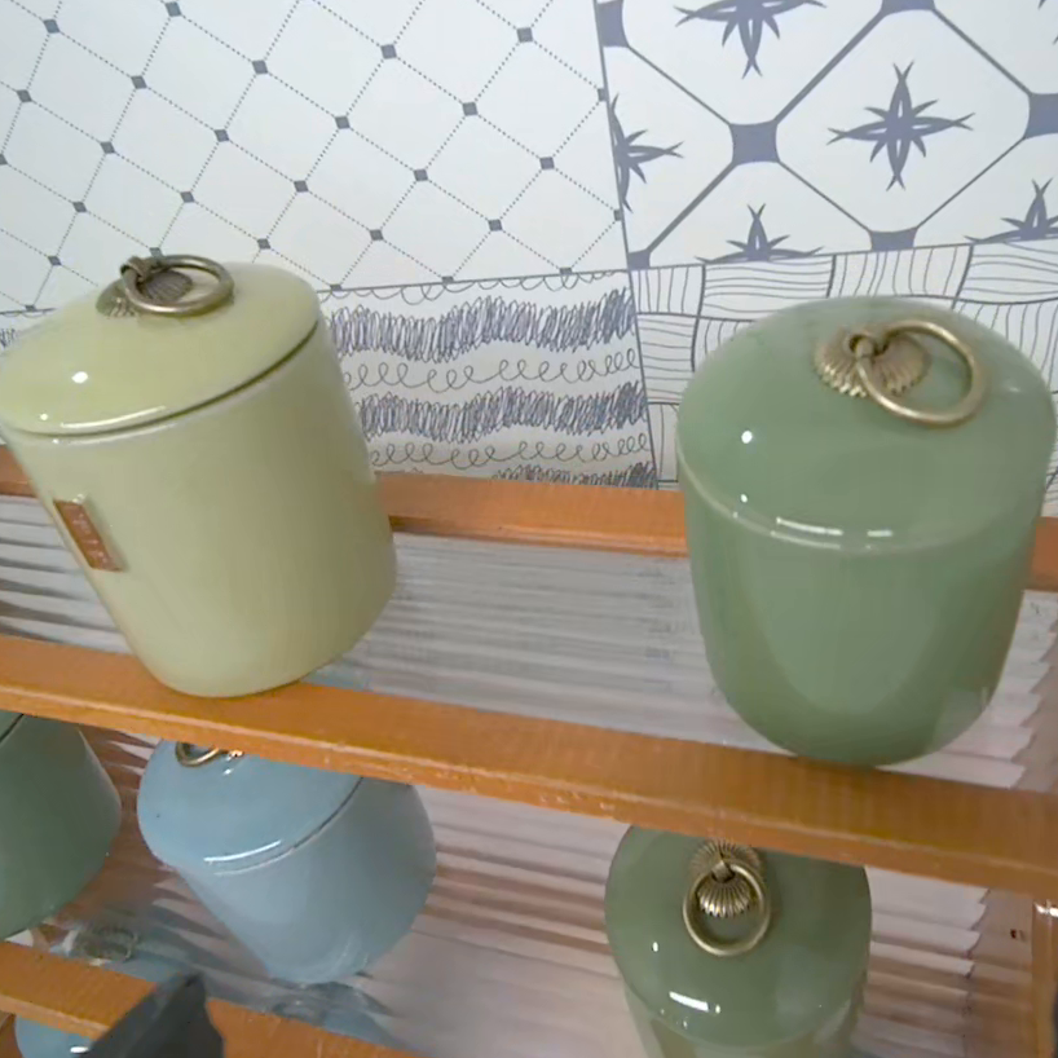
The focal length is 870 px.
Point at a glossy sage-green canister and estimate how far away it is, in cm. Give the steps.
Location: (863, 421)
Edge pixels: (684, 496), (1029, 560)
Size in pixels = sqrt((1029 - 684)^2 + (560 - 496)^2) = 351 px
Actual size ≈ 6.7 cm
Distance = focal length * actual size / size in pixels = 870 * 6.7 / 351 = 16.6 cm
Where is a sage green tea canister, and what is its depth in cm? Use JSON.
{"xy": [172, 404], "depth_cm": 19.2}
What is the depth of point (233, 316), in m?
0.207
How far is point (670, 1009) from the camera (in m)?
0.227
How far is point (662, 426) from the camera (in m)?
0.530
